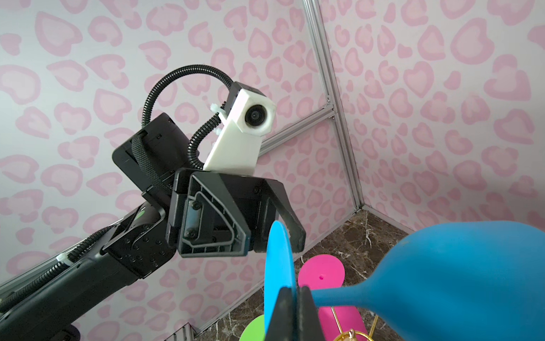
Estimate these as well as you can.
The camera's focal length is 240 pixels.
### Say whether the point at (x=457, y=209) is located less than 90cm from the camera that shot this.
yes

